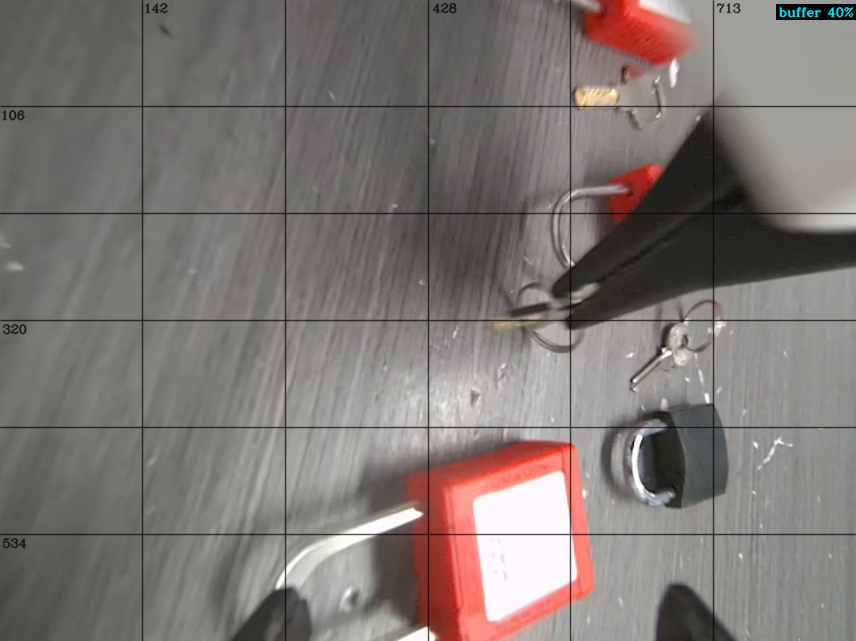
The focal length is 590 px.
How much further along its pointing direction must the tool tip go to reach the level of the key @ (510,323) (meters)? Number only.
0.092
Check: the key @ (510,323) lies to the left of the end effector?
nope
